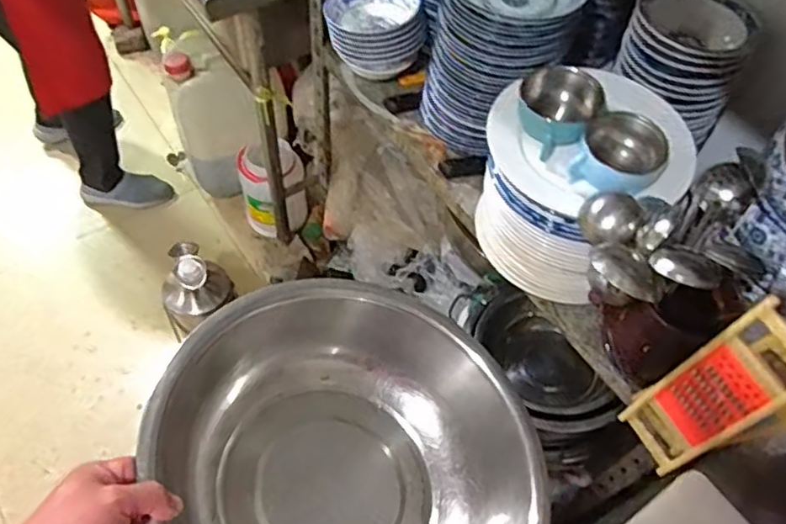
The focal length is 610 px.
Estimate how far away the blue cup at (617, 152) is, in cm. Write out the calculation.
Edge pixels: (568, 163), (668, 162)
Real span: about 12.7 cm
Apparent span = sqrt((668 - 568)^2 + (163 - 162)^2) = 100 px
Depth = focal length * real span / apparent span = 610 * 12.7 / 100 = 77.5 cm
